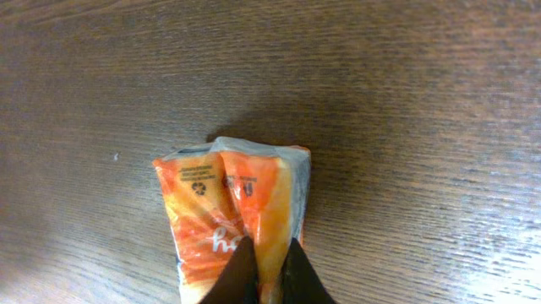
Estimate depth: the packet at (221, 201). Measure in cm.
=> 8.9 centimeters
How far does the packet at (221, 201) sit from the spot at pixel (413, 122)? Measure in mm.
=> 64 millimeters
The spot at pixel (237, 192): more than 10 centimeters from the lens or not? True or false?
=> false
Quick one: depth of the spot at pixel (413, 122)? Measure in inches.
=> 3.2 inches
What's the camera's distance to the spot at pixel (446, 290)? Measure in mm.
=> 88 millimeters
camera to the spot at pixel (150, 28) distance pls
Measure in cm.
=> 11.0 centimeters
